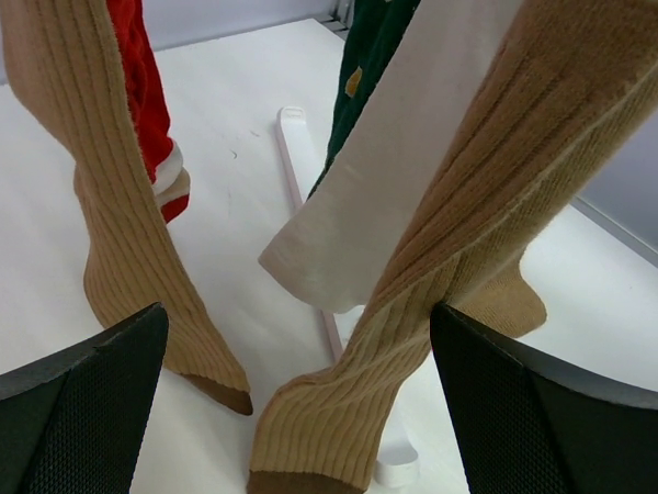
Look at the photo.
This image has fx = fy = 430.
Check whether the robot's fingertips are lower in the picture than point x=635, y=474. no
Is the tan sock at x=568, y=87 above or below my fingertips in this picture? above
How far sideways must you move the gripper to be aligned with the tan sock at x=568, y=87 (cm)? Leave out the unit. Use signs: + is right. +6
